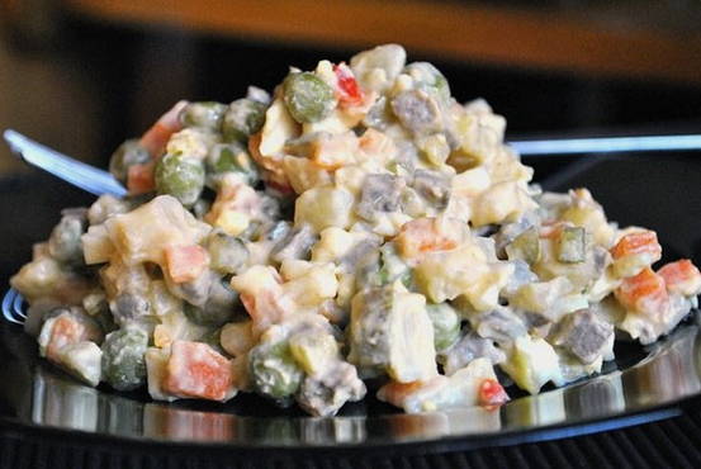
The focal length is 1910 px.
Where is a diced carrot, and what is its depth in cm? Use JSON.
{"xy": [198, 372], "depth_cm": 25.8}
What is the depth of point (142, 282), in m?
0.271
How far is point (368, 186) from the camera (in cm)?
27.1
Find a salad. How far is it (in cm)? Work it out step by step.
Pixel: (340, 252)
Edges: (36, 252), (695, 268)
Size in pixels = sqrt((695 - 36)^2 + (268 - 252)^2) = 659 px
Actual size: about 9.4 cm
Distance from the camera = focal length * actual size / size in pixels = 1910 * 9.4 / 659 = 27.2 cm
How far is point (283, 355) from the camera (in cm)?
25.4
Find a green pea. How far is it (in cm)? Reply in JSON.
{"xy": [124, 358], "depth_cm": 26.3}
